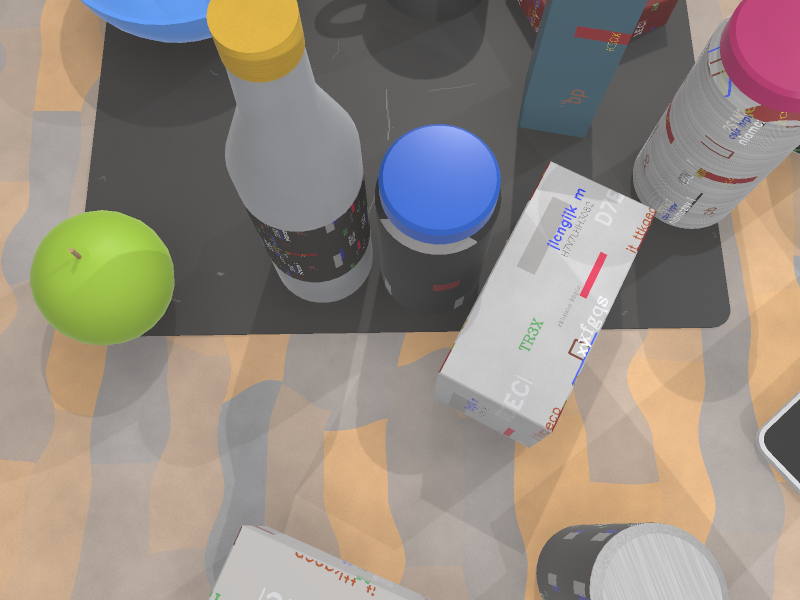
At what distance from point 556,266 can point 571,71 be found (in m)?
0.118

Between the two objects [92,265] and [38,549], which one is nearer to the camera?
[92,265]

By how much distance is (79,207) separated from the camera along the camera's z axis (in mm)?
483

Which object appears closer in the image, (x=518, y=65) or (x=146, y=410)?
(x=146, y=410)

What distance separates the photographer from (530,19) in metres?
0.514

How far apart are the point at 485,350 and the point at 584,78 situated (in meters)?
0.171

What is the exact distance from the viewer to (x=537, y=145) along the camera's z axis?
492 millimetres

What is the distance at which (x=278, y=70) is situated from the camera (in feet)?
0.845

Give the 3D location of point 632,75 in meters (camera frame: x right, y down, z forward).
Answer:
(0.154, -0.149, 0.506)

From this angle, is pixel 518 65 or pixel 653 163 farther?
pixel 518 65

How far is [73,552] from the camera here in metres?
0.423

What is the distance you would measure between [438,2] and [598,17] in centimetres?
14.9

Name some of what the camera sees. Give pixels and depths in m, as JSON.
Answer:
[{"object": "box", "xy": [543, 306], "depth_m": 0.384}]

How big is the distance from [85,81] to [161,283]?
18.1cm

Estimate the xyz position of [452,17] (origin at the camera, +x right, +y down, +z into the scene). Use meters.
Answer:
(0.036, -0.191, 0.518)

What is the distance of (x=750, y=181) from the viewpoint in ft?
1.335

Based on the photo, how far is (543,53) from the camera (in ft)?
1.370

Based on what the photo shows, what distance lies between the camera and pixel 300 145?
0.302 m
